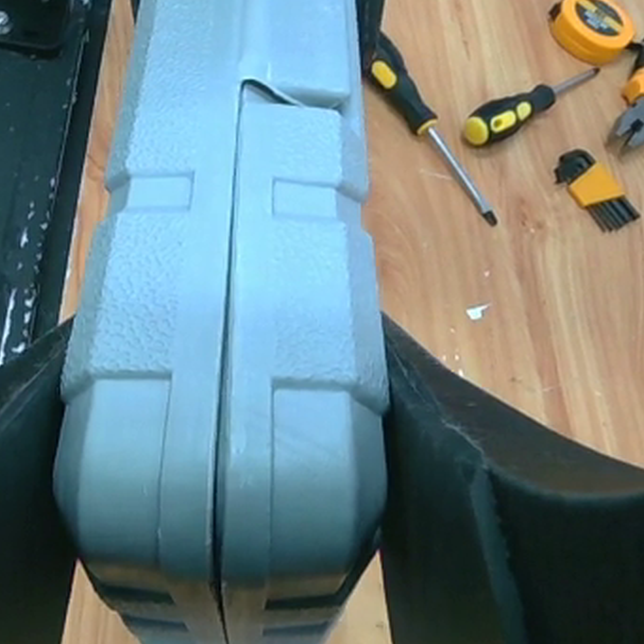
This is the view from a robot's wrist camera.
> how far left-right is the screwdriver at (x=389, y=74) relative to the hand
3.4 in to the right
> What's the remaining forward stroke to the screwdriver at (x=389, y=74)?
roughly 11.7 in
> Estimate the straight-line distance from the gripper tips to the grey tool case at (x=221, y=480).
roughly 2.3 in
